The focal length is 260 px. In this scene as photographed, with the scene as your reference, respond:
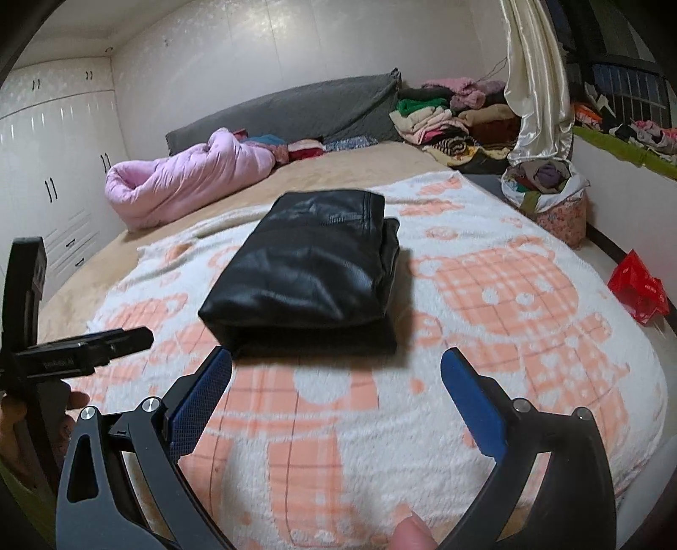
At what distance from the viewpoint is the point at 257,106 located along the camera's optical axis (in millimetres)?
1767

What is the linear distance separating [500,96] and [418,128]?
2.295 feet

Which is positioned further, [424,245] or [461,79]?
[461,79]

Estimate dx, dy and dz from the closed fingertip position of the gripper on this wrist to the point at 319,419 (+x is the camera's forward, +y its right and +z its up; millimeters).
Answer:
(73, -16, -87)

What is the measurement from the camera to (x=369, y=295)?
0.774 ft

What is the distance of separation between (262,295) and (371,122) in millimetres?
1995

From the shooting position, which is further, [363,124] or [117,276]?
[363,124]

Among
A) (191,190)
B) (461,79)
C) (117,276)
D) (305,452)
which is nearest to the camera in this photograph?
(305,452)

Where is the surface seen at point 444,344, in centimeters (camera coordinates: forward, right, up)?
(24.0, 10.8, -6.7)

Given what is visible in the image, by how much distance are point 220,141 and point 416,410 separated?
53.24 inches

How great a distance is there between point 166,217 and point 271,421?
1.19 m

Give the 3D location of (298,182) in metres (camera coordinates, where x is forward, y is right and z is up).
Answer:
(1.036, -0.161, 0.404)

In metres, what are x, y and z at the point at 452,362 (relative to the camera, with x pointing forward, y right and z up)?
(0.098, 0.049, -0.036)

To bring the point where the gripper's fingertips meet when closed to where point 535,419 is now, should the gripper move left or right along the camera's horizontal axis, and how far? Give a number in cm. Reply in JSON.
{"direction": "right", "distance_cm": 5.9}

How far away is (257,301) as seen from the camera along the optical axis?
24.6 centimetres

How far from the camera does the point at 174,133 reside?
184.4 centimetres

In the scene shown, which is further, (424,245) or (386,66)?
(386,66)

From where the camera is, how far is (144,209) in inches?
37.67

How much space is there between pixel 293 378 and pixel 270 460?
0.09m

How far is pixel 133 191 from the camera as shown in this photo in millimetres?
870

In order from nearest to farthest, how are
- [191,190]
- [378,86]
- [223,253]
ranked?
[223,253]
[191,190]
[378,86]

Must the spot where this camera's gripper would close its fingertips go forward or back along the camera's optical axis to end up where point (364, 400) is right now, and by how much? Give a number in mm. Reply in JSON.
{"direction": "forward", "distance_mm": 82}

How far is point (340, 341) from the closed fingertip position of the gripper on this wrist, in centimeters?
13.1

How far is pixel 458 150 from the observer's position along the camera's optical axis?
133.3 centimetres

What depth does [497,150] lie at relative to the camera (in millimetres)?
1295

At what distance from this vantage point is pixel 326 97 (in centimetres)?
171.4

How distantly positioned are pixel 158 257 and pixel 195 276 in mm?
262
